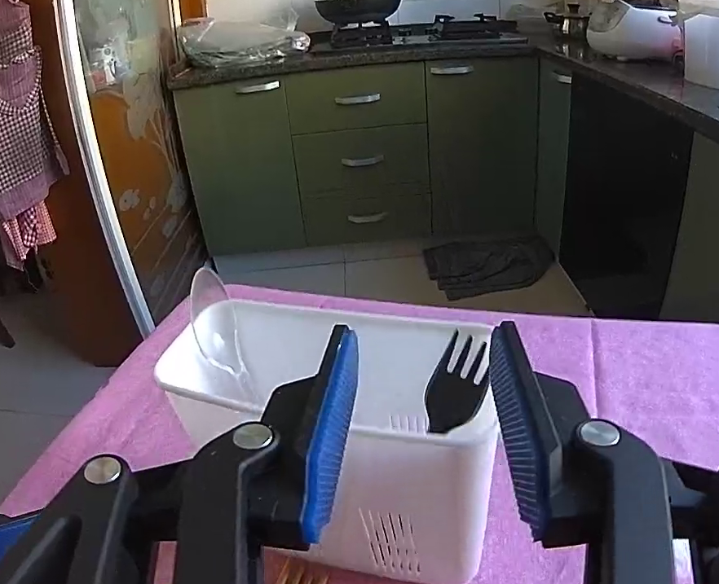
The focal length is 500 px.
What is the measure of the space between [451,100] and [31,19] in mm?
1326

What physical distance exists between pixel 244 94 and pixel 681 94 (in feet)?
4.319

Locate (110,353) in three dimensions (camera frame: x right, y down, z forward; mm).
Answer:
(-814, 220, 1496)

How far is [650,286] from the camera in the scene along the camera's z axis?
1.036 metres

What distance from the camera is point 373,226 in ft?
6.126

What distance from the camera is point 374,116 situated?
1.615 m

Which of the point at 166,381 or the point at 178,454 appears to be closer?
the point at 166,381

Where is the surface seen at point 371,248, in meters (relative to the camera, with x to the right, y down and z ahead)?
(0.047, -0.173, 2.014)

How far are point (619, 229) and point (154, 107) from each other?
145.8cm

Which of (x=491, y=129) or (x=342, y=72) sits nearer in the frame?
(x=342, y=72)

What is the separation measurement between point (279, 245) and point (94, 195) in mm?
864

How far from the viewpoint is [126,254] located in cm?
126.7

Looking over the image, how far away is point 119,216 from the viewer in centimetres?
127.0

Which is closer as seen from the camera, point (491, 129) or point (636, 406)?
point (636, 406)

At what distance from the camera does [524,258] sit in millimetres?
1819

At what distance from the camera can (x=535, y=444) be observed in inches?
3.22

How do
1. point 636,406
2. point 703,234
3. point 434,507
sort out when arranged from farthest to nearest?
1. point 703,234
2. point 636,406
3. point 434,507

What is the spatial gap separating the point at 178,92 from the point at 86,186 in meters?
0.584

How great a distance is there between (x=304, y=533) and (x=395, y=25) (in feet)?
7.087

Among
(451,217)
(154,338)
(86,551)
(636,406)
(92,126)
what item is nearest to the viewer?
(86,551)

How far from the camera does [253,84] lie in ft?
5.077

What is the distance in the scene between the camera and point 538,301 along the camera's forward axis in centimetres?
162.9

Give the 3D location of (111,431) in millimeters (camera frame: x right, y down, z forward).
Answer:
(-213, 124, 382)
